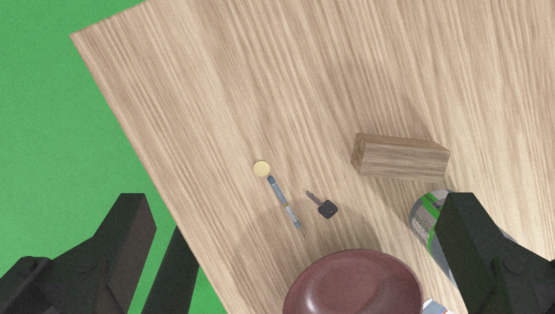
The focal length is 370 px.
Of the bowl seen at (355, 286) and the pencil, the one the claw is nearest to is the pencil.
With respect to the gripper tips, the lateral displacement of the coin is 0.03 m left.
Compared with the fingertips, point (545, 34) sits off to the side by 0.28 m right.
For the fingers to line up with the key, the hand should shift 0.05 m right.
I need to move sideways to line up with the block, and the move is 0.12 m right.
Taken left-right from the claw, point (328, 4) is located 0.04 m right.
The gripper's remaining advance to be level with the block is 0.23 m.
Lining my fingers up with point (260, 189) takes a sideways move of 0.03 m left.
